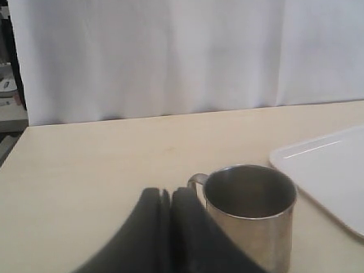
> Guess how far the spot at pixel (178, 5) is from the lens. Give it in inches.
I'd estimate 23.4 in.
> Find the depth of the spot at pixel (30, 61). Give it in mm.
629 mm or so.
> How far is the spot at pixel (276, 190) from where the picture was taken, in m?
0.368 m, roughly.
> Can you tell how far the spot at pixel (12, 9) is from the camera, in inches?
23.1 in.
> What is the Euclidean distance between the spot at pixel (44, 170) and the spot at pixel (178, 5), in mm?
Just about 307 mm.
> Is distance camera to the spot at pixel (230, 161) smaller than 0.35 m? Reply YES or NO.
NO
